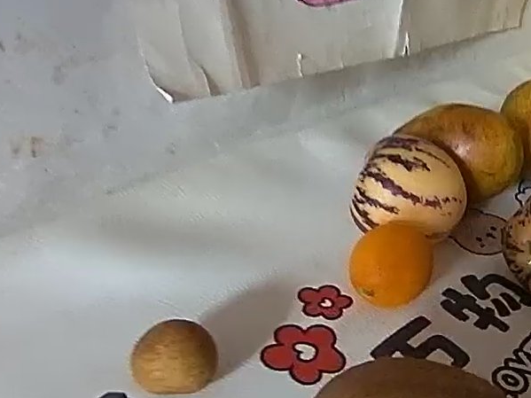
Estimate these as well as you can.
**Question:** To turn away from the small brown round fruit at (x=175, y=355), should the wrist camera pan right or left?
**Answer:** right

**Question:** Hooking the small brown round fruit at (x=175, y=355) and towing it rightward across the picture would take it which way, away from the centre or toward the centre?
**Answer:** toward the centre

